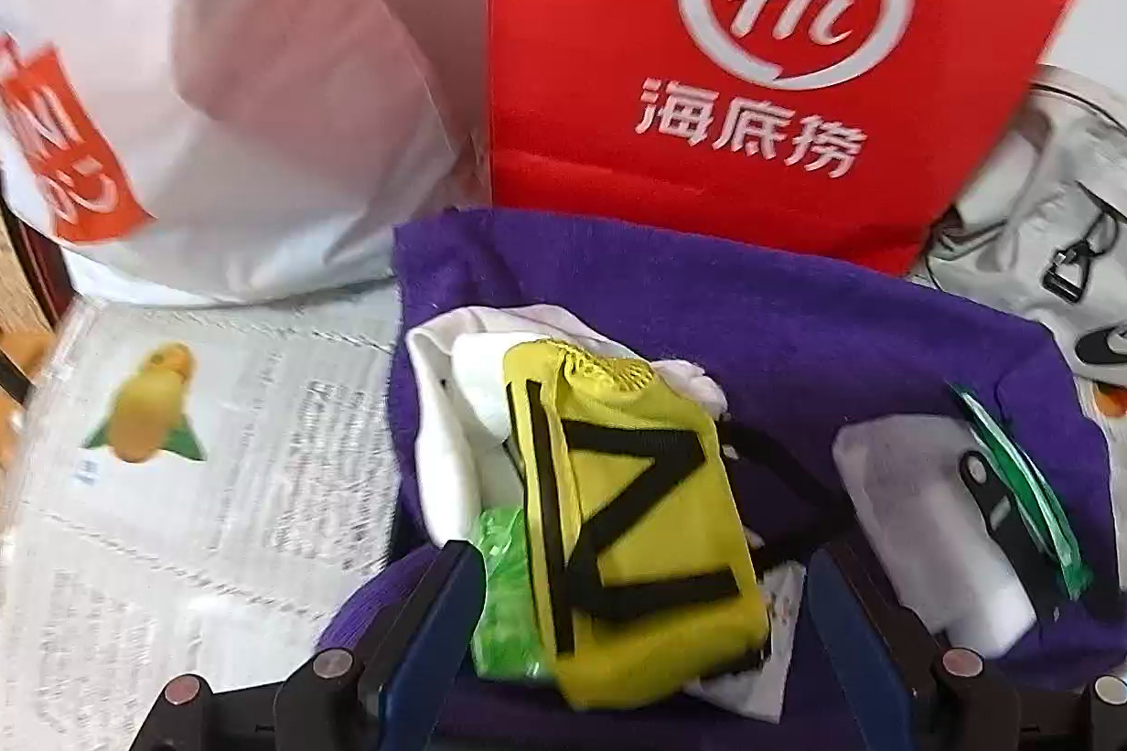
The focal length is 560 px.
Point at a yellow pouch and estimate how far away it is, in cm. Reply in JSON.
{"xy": [648, 597], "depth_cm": 14.7}
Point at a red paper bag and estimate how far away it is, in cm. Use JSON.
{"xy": [775, 3], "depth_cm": 16.3}
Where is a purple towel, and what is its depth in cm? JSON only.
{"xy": [810, 345], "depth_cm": 27.2}
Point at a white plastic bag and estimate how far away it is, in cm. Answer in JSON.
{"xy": [226, 122], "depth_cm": 12.3}
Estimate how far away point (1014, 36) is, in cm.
15.3
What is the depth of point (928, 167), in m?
0.22
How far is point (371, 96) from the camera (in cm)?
17.8
